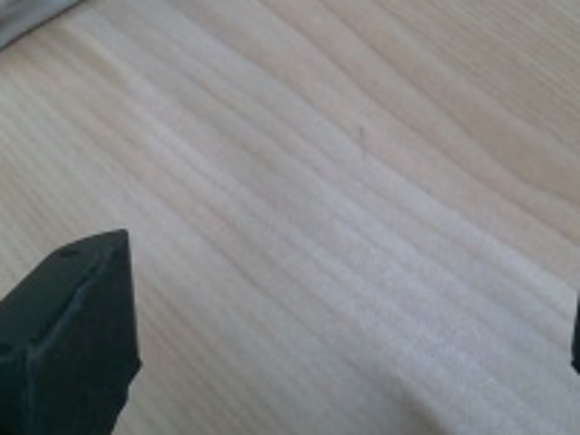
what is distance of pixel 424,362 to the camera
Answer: 13.2 cm
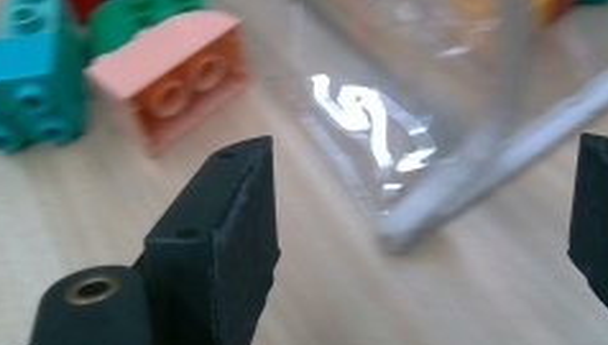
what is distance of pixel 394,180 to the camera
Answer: 19.1 cm
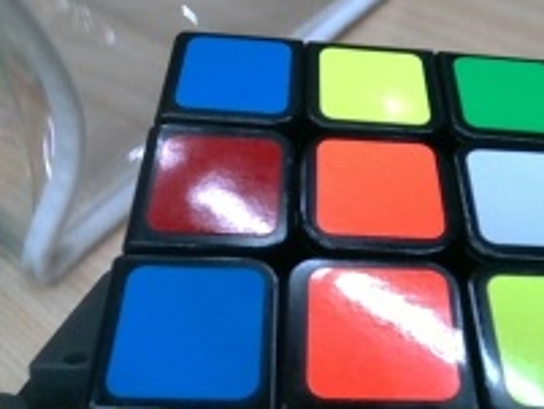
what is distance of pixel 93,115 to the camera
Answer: 21.4 cm
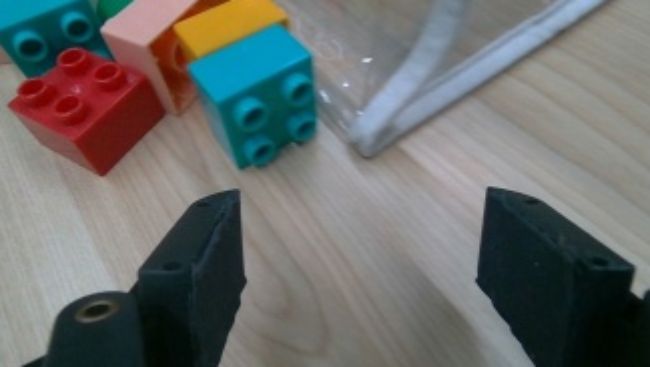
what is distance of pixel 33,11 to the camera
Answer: 14.4 cm
